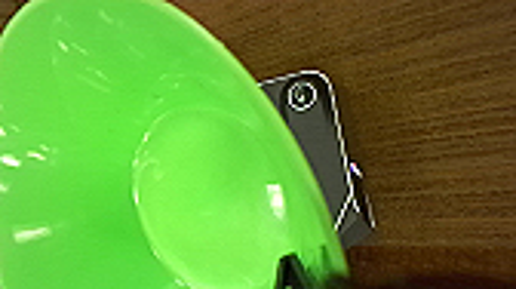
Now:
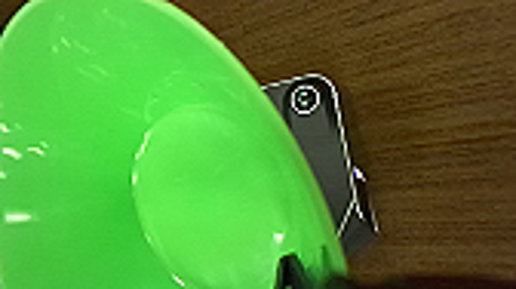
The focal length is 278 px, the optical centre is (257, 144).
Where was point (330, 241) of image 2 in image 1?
on the gripper
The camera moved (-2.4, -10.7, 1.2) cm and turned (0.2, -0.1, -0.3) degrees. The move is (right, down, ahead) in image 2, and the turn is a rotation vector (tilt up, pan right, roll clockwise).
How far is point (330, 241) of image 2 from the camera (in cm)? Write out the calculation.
Match in image 1: it moves with the camera, so can't triangulate
Estimated depth ≈ 10.9 cm
